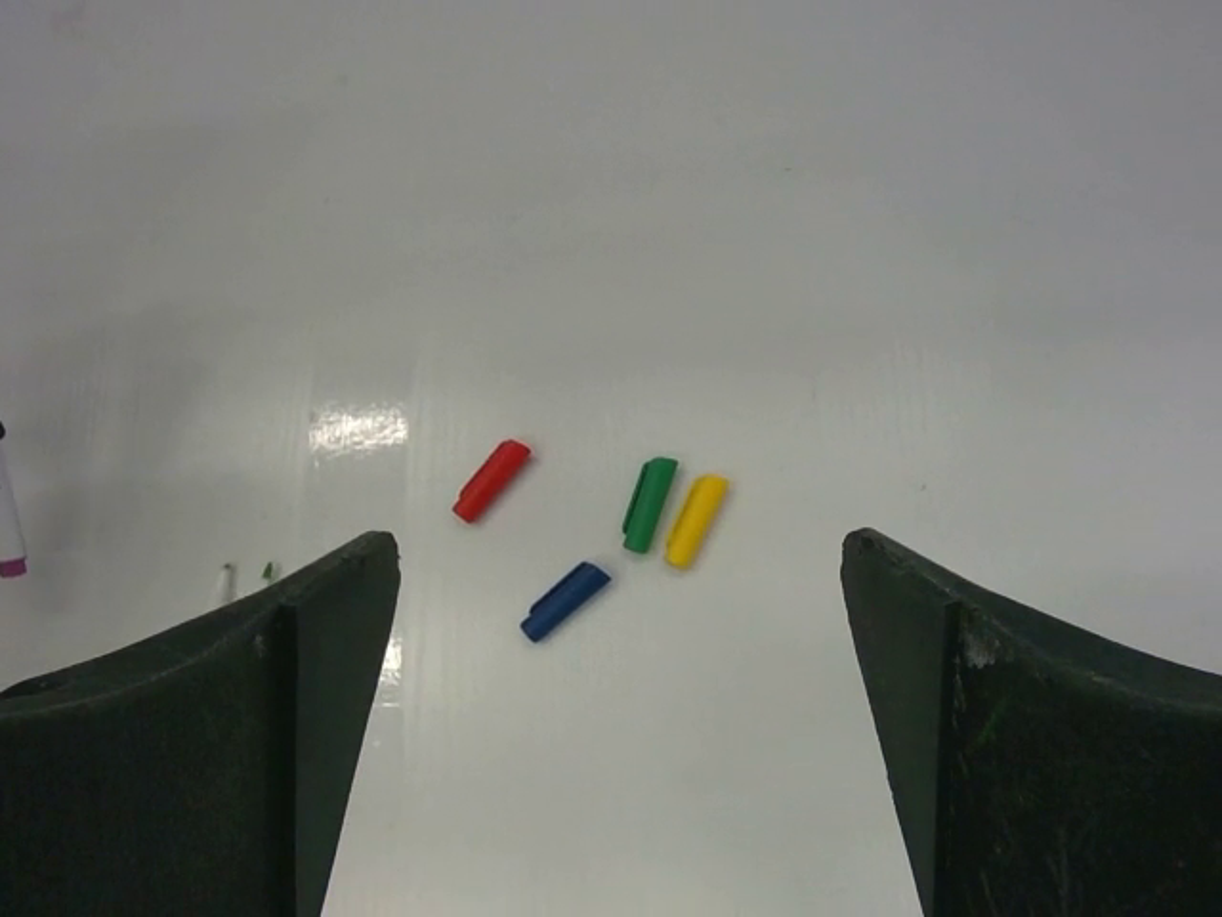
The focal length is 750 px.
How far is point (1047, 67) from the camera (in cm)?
35.9
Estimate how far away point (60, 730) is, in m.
0.061
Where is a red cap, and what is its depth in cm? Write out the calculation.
Pixel: (491, 480)
Edge pixels: (459, 517), (522, 443)
Size in pixels = sqrt((522 - 459)^2 + (517 - 443)^2) = 97 px
Physical size: about 4.2 cm
Depth = focal length * physical size / size in pixels = 750 * 4.2 / 97 = 32.5 cm
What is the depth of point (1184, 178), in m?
0.340
